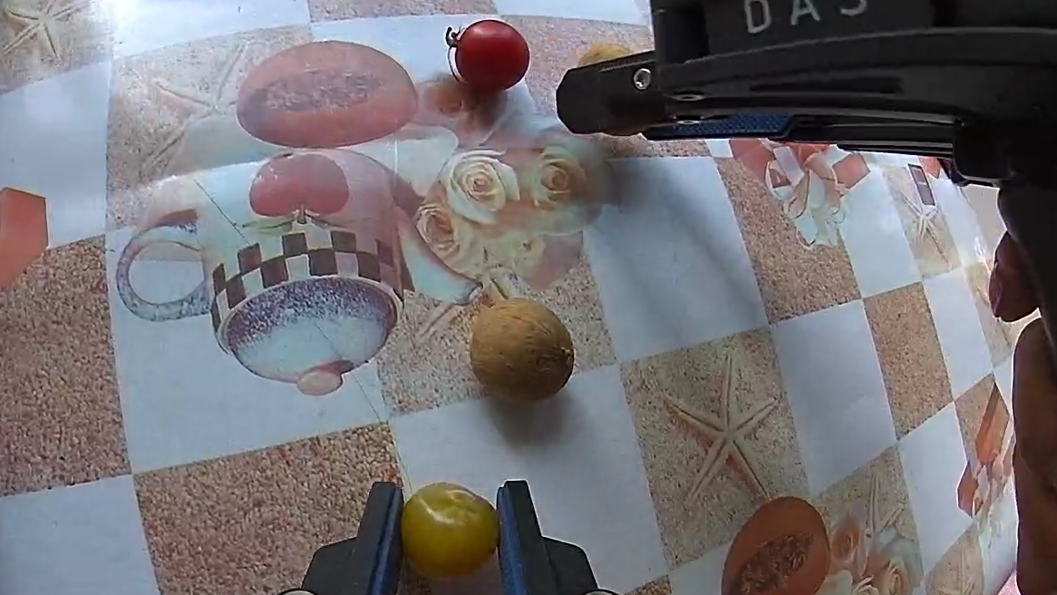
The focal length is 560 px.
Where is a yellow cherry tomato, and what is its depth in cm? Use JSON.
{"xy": [450, 529], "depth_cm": 11.1}
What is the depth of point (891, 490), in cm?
17.3
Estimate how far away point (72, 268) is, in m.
0.123
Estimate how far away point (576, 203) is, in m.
0.161
